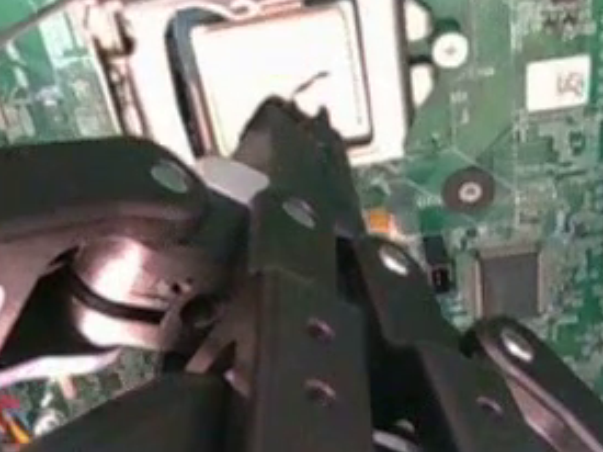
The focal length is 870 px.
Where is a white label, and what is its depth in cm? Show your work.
Pixel: (560, 82)
Opposite edges: (527, 83), (588, 83)
Apparent span = 588 - 527 = 61 px
True span ≈ 1.3 cm
Distance = focal length * true span / apparent span = 870 * 1.3 / 61 = 18.5 cm
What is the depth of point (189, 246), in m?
0.112
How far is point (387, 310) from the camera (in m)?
0.113
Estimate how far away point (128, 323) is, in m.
0.112
